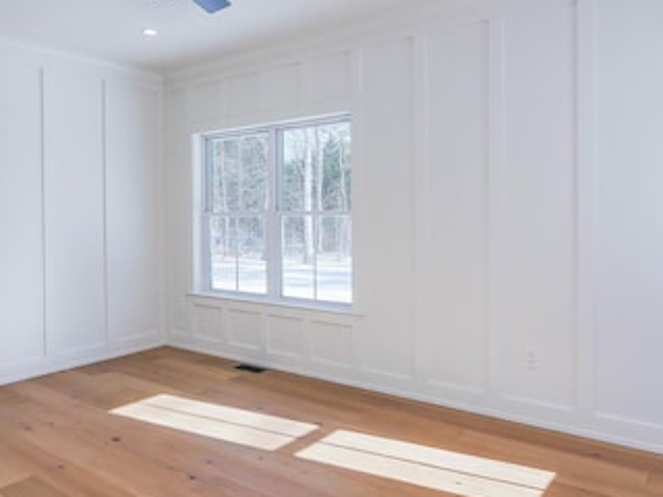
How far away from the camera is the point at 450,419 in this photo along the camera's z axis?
3.66m

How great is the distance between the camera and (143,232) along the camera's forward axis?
5441 mm

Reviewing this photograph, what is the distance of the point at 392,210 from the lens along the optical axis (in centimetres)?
409

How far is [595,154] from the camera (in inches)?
129

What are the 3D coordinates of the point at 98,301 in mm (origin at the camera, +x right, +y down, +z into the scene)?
(-2189, 491, 5044)

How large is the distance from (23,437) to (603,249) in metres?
3.66

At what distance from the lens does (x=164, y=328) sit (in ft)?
18.5

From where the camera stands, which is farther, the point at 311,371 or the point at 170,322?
the point at 170,322

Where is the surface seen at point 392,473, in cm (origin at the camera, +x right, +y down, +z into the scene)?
(31, 117, 291)

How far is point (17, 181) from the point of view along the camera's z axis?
441 centimetres

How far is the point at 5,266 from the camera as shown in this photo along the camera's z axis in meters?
4.36

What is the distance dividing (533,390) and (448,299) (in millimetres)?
778

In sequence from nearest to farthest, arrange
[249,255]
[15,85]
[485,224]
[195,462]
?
[195,462] → [485,224] → [15,85] → [249,255]

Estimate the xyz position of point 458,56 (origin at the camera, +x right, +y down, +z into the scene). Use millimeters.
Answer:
(854, -1300, 3713)

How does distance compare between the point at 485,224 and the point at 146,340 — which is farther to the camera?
the point at 146,340

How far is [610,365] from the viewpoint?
3.30 meters

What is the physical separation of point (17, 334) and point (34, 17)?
8.23 ft

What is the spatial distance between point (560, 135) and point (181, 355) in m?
3.81

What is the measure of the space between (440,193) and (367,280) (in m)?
0.89

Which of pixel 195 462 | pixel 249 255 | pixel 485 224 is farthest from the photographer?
pixel 249 255

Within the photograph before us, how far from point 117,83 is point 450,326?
3.76 metres

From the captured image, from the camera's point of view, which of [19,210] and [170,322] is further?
[170,322]

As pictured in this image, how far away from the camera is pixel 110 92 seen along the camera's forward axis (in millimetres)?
5042
